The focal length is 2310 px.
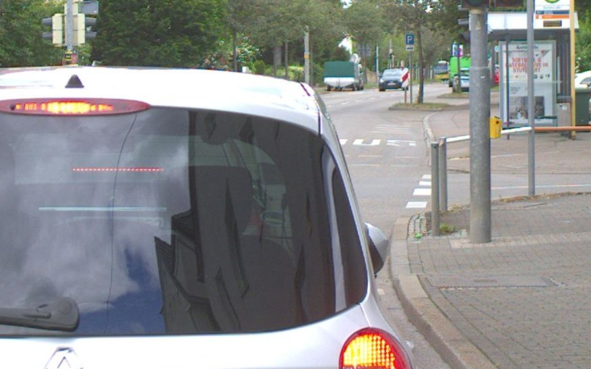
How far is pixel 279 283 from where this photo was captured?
4921 mm

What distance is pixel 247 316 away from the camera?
15.8ft

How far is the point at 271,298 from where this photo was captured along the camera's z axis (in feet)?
16.2

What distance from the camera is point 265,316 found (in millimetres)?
4826

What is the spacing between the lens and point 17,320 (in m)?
4.73

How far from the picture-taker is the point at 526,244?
2150 cm

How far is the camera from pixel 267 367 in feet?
15.9

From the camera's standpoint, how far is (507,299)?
615 inches
